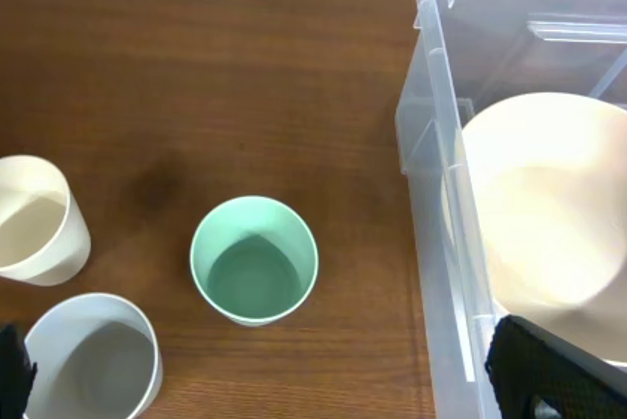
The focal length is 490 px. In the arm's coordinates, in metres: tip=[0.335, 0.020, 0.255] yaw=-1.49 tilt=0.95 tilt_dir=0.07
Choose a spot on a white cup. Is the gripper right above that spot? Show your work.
White cup: pixel (90, 364)
Spot straight below the gripper: (254, 407)
Error right in the picture: about -0.115 m
Error up in the picture: about 0.025 m
Picture right, in the arm's axes = (cos(yaw), sin(yaw)) = (cos(-1.49), sin(-1.49)) = (0.081, -0.997)
Picture up, in the arm's axes = (-sin(yaw), cos(yaw)) = (0.997, 0.081)
Move = error right * picture right + error up * picture up = -0.115 * (0.081, -0.997) + 0.025 * (0.997, 0.081) = (0.016, 0.117) m
Goal = tip + move = (0.335, 0.020) + (0.016, 0.117) = (0.351, 0.137) m
Length of the move = sqrt(0.016^2 + 0.117^2) = 0.118 m
Lined up (within 0.02 m)? 0.118 >= 0.02, so no
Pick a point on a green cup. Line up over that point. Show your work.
Green cup: pixel (253, 261)
Spot straight below the gripper: (254, 407)
Error right in the picture: about -0.002 m
Error up in the picture: about 0.098 m
Picture right, in the arm's axes = (cos(yaw), sin(yaw)) = (cos(-1.49), sin(-1.49)) = (0.081, -0.997)
Picture up, in the arm's axes = (-sin(yaw), cos(yaw)) = (0.997, 0.081)
Move = error right * picture right + error up * picture up = -0.002 * (0.081, -0.997) + 0.098 * (0.997, 0.081) = (0.098, 0.010) m
Goal = tip + move = (0.335, 0.020) + (0.098, 0.010) = (0.433, 0.030) m
Length of the move = sqrt(0.098^2 + 0.010^2) = 0.099 m
Lined up before the move (within 0.02 m)? 0.099 >= 0.02, so no
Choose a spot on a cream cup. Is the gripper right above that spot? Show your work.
Cream cup: pixel (15, 219)
Spot straight below the gripper: (254, 407)
Error right in the picture: about -0.171 m
Error up in the picture: about 0.116 m
Picture right, in the arm's axes = (cos(yaw), sin(yaw)) = (cos(-1.49), sin(-1.49)) = (0.081, -0.997)
Picture up, in the arm's axes = (-sin(yaw), cos(yaw)) = (0.997, 0.081)
Move = error right * picture right + error up * picture up = -0.171 * (0.081, -0.997) + 0.116 * (0.997, 0.081) = (0.102, 0.180) m
Goal = tip + move = (0.335, 0.020) + (0.102, 0.180) = (0.437, 0.200) m
Length of the move = sqrt(0.102^2 + 0.180^2) = 0.207 m
Lined up (within 0.02 m)? 0.207 >= 0.02, so no
